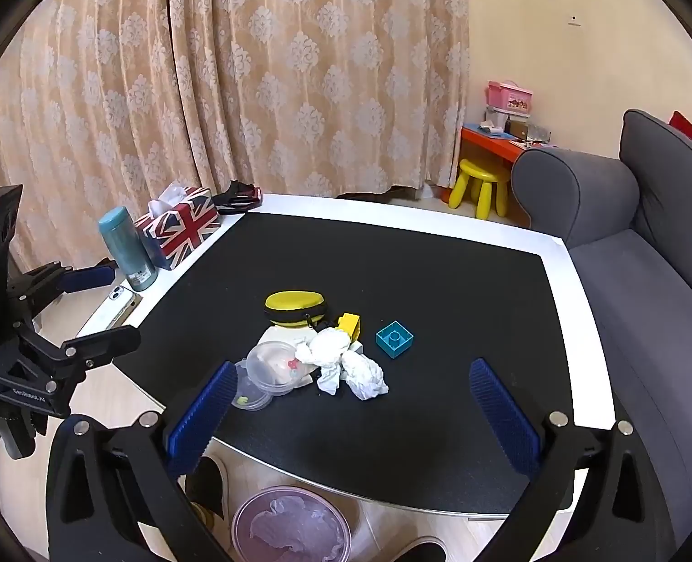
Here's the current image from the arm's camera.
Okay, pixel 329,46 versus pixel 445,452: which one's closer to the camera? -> Pixel 445,452.
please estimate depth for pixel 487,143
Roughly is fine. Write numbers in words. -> One thousand forty-four millimetres.
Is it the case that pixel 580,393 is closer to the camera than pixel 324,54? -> Yes.
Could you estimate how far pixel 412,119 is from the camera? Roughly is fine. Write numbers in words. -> One thousand one hundred forty-seven millimetres.
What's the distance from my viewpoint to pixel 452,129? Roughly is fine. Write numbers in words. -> One thousand one hundred eighty-four millimetres.
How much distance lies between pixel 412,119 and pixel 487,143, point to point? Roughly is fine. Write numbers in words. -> Three hundred sixty-nine millimetres.
